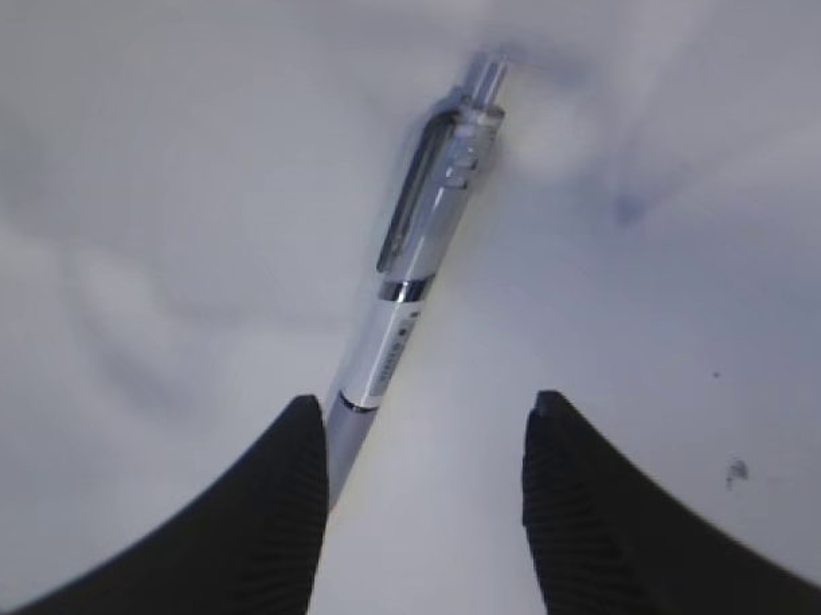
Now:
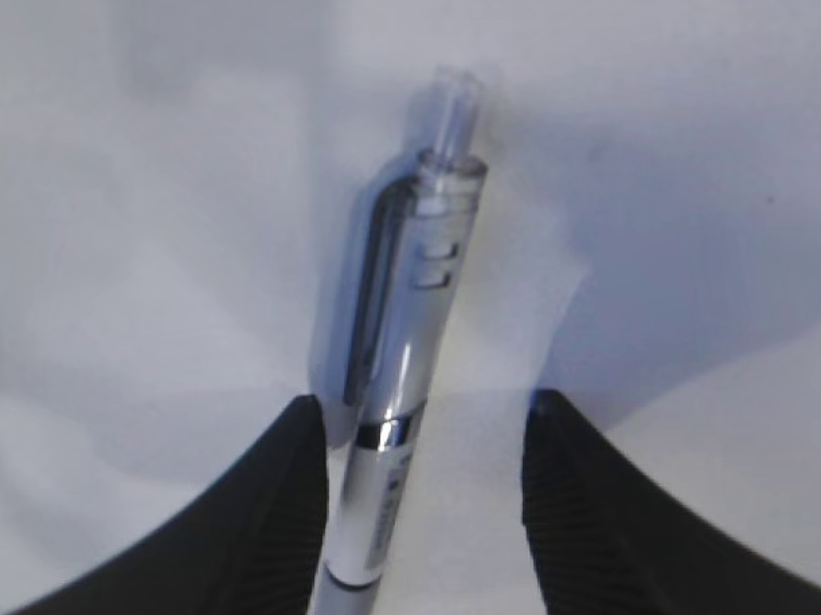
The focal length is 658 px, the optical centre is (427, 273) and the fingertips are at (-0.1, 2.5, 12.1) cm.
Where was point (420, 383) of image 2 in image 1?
[434, 257]
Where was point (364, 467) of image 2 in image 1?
[383, 314]
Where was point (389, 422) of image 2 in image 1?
[407, 282]
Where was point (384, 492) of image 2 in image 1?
[395, 335]
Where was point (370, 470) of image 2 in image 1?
[387, 317]
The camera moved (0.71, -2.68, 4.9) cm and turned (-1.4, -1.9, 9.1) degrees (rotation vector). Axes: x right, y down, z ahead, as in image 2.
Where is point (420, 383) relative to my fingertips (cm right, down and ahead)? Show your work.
In image 1: (434, 257)
Lens distortion: small
With the camera's turn undone = (434, 257) rotated by (1.4, 1.9, -9.1) degrees = (452, 238)
Shift in y = 238 - 383 = -145 px
Pixels from centre = 238 - 273 = -35 px
Depth = (focal length · move down - pixels from centre · move ahead) / shift = (658 · (-2.68) - (-35) · 4.9) / (-145) = (-1763.44 - (-171.5)) / (-145) = -1591.94 / (-145) = 11.0 cm
Right of the camera = (x - centre x) · depth / focal length = (420 - 427) · 11.0 / 658 = -0.1 cm
Down from the camera = (y - centre y) · depth / focal length = (383 - 273) · 11.0 / 658 = 1.8 cm
Offset = (right, down, depth) - fingertips = (-0.1, 1.8, 11.0) - (-0.1, 2.5, 12.1) = (0.0, -0.7, -1.1) cm
Between the fingers? maybe
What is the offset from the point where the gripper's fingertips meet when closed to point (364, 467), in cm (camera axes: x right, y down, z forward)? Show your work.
In image 1: (383, 314)
Lens distortion: small
With the camera's turn undone = (383, 314) rotated by (1.4, 1.9, -9.1) degrees = (411, 303)
Shift in y = 303 - 467 = -164 px
Pixels from centre = 303 - 273 = 30 px
Depth = (focal length · move down - pixels from centre · move ahead) / shift = (658 · (-2.68) - 30 · 4.9) / (-164) = (-1763.44 - 147) / (-164) = -1910.44 / (-164) = 11.6 cm
Right of the camera = (x - centre x) · depth / focal length = (364 - 427) · 11.6 / 658 = -1.1 cm
Down from the camera = (y - centre y) · depth / focal length = (467 - 273) · 11.6 / 658 = 3.4 cm
Offset = (right, down, depth) - fingertips = (-1.1, 3.4, 11.6) - (-0.1, 2.5, 12.1) = (-1.0, 0.9, -0.5) cm
Between the fingers? yes
